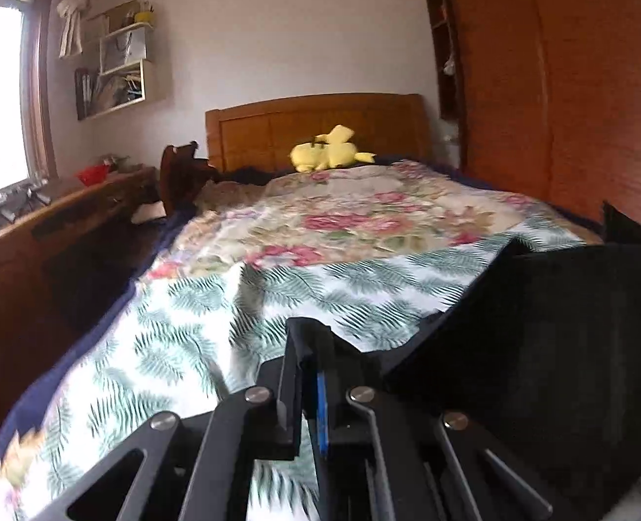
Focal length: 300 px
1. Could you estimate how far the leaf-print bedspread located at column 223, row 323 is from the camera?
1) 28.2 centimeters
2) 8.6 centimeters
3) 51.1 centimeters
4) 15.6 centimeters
3
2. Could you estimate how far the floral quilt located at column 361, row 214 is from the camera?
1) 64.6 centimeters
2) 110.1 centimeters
2
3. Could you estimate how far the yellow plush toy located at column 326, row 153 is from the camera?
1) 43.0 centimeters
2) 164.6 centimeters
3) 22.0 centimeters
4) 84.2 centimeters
2
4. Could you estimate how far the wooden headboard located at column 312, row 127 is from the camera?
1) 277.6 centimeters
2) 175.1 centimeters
2
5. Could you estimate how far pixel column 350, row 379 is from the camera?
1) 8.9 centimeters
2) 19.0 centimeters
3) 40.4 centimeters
1
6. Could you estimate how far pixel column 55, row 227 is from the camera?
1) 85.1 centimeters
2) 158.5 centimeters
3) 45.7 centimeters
1
